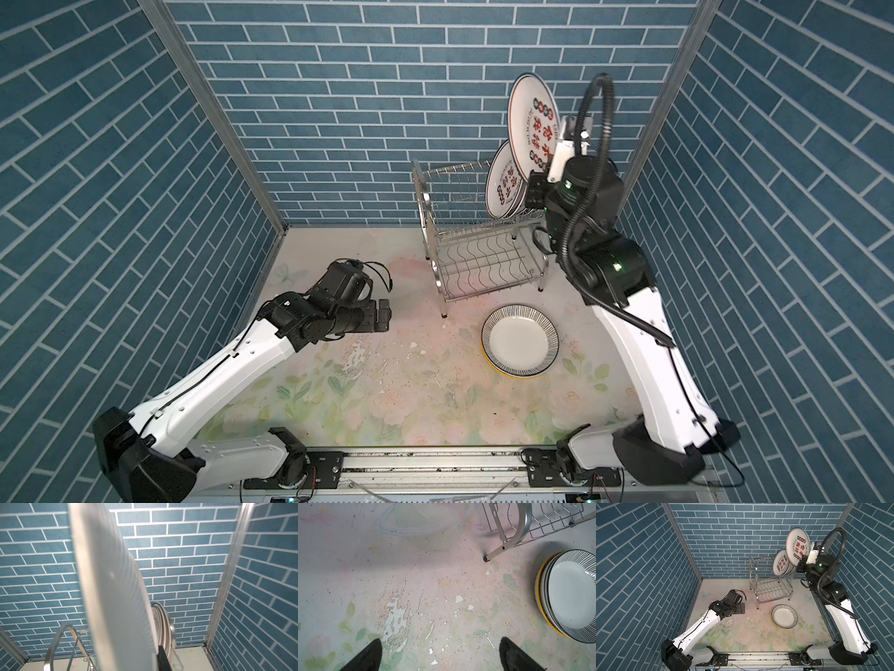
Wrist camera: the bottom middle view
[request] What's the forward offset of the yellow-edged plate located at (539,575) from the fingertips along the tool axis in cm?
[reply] 19.6 centimeters
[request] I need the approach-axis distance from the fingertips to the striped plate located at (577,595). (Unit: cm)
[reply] 20.2 centimeters
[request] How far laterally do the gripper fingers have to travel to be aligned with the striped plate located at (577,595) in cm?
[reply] right 37.5 centimeters
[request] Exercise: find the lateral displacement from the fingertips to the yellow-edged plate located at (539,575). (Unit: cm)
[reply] right 24.2 centimeters
